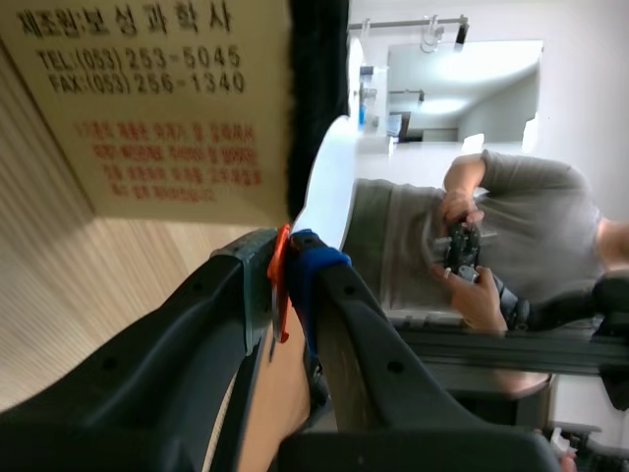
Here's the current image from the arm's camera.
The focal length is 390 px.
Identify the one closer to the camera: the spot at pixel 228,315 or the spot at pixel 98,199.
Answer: That would be the spot at pixel 228,315.
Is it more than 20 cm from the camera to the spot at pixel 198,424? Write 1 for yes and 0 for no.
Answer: 0
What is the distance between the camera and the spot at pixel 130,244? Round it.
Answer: The camera is 21 cm from the spot at pixel 130,244.
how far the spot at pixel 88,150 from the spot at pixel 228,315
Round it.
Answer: Approximately 11 cm.
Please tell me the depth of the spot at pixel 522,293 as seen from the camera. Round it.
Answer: The depth is 91 cm.
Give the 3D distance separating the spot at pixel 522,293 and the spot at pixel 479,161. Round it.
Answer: About 33 cm apart.
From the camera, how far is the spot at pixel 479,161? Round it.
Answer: 93 cm.
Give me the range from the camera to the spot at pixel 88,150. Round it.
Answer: The spot at pixel 88,150 sits about 15 cm away.
